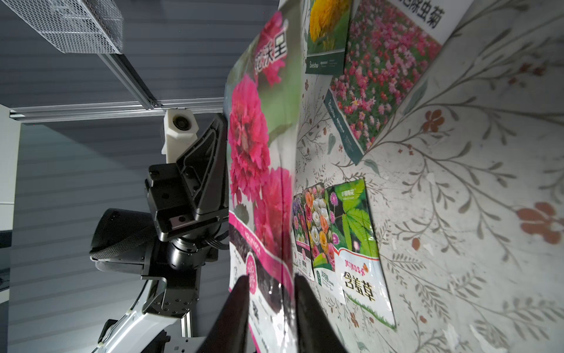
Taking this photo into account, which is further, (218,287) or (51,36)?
(218,287)

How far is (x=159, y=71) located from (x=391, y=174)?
744mm

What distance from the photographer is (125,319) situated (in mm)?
282

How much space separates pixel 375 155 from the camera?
0.200m

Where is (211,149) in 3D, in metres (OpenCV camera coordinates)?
(-0.051, -0.018, 0.166)

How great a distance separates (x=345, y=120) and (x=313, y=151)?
10.9 cm

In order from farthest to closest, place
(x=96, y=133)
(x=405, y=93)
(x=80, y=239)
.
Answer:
(x=96, y=133)
(x=80, y=239)
(x=405, y=93)

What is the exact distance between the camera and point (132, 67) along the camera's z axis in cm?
61.8

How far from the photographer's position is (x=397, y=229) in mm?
183

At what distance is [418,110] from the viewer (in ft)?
0.492

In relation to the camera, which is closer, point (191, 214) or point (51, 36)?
point (191, 214)

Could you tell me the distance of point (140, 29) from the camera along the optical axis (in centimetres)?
50.5

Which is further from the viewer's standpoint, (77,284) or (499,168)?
(77,284)

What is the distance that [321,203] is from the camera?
1.106 feet

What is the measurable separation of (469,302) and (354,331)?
19.9cm

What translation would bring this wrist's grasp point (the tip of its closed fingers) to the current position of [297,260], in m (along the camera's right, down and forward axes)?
(0.066, 0.170, 0.440)

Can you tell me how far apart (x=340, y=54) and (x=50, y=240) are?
104.5 centimetres

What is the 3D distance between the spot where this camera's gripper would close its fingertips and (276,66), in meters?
0.093

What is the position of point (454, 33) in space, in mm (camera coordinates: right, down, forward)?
(112, -80, 121)

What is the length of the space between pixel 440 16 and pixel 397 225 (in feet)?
0.493

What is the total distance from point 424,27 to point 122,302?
100.1 centimetres

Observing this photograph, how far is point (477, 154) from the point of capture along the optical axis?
0.382 feet

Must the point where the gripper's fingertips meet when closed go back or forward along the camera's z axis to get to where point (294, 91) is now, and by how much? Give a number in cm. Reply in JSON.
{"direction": "back", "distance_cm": 2.1}

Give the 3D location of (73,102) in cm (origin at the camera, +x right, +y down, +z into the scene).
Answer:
(-73.7, -24.4, 73.0)

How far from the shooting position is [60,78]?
0.610 metres

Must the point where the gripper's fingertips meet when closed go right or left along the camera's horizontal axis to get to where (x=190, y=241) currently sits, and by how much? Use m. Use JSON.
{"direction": "left", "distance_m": 0.092}

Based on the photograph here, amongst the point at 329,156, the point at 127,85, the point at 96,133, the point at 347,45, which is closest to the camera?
the point at 347,45
